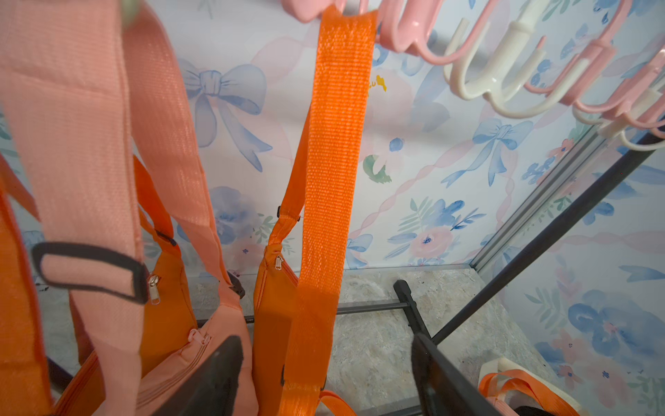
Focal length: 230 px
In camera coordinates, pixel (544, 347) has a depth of 24.6 inches.
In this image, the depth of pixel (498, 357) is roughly 20.4 inches.
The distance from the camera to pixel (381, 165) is 18.4 inches.
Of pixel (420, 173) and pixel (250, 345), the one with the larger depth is pixel (420, 173).
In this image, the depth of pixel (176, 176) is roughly 6.3 inches.
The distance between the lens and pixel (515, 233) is 27.2 inches.
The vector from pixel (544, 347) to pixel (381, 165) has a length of 26.0 inches.
